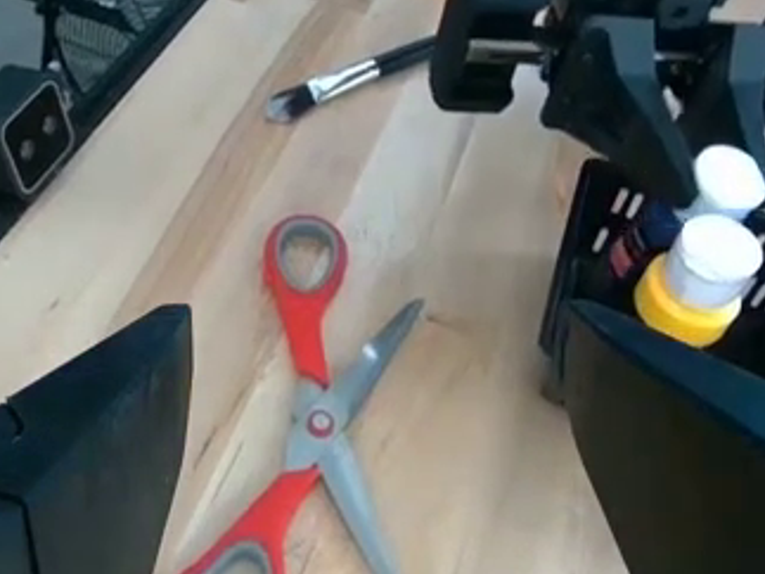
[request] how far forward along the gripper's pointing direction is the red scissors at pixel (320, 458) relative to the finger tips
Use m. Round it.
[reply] 0.15
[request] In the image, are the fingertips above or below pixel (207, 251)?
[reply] below
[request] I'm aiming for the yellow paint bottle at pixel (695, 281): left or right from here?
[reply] right
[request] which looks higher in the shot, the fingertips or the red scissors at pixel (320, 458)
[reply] the fingertips
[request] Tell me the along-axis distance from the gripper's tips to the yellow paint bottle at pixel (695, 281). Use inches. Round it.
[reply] 5
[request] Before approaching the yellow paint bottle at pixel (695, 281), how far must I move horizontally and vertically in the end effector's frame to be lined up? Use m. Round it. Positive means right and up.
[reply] [0.11, -0.06]
